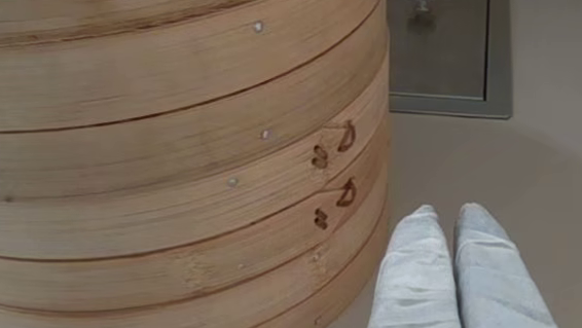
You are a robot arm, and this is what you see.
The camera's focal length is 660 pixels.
* **farther from viewpoint pixel (140,219) vs pixel (40,47):** pixel (140,219)
* **which nearer pixel (568,35) vs pixel (171,214):** pixel (171,214)
* **Euclidean pixel (140,219)–pixel (171,214):** 0.9 centimetres
* **pixel (41,56) z-depth:** 18.5 centimetres
* **pixel (193,62) distance from lens:** 19.2 centimetres
